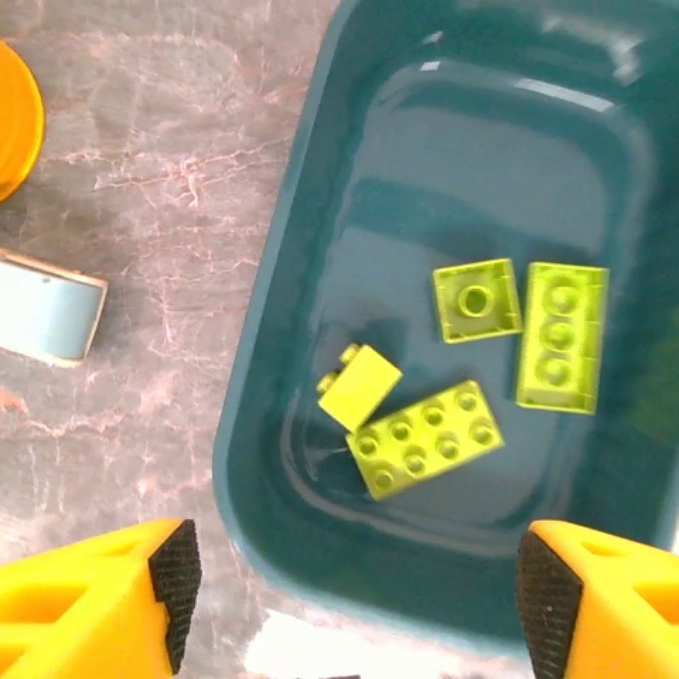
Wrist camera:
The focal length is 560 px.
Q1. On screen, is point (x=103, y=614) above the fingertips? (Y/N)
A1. N.

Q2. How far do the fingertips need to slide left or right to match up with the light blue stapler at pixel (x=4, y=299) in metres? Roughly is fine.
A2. The lateral shift required before the jaws line up with the light blue stapler at pixel (x=4, y=299) is 0.14 metres to the left.

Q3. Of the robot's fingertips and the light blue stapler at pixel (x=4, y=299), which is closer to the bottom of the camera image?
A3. The robot's fingertips are nearer the bottom of the camera image than the light blue stapler at pixel (x=4, y=299).

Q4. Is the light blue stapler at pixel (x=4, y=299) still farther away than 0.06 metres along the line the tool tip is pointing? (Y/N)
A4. Y

